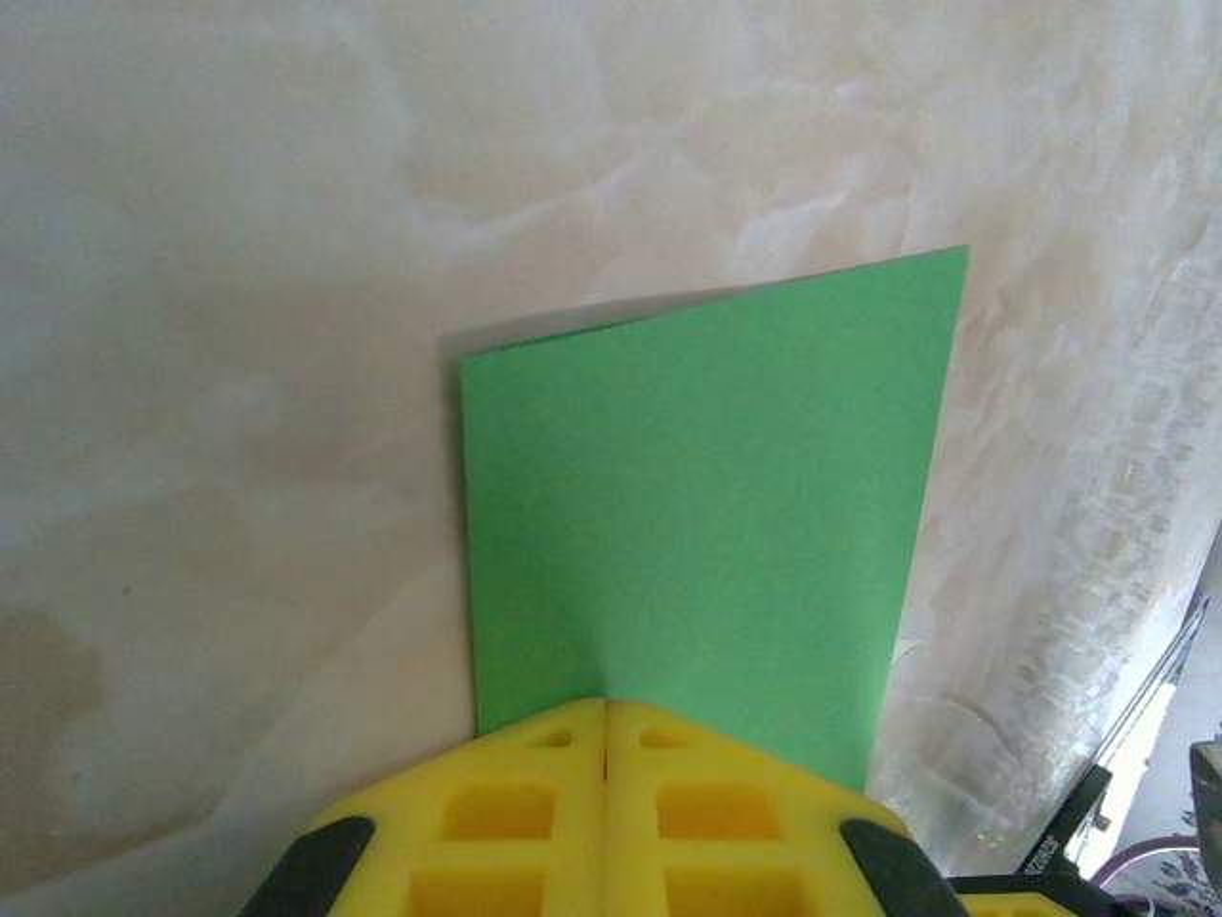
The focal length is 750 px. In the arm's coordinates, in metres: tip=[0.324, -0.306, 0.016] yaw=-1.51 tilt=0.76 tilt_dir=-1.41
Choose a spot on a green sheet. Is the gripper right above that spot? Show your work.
Green sheet: pixel (697, 478)
Spot straight below the gripper: (596, 732)
Offset right in the picture ≈ 0.016 m
Offset up in the picture ≈ 0.031 m
Picture right, in the arm's axes = (cos(yaw), sin(yaw)) = (cos(-1.51), sin(-1.51)) = (0.061, -0.998)
Picture up, in the arm's axes = (-sin(yaw), cos(yaw)) = (0.998, 0.061)
Move = offset right × picture right + offset up × picture up = 0.016 × (0.061, -0.998) + 0.031 × (0.998, 0.061) = (0.032, -0.014) m
Goal = tip + move = (0.324, -0.306) + (0.032, -0.014) = (0.356, -0.320) m
Length of the move = √(0.032² + (-0.014)²) = 0.035 m
Lined up (within 0.02 m)? 0.035 ≥ 0.02, so no
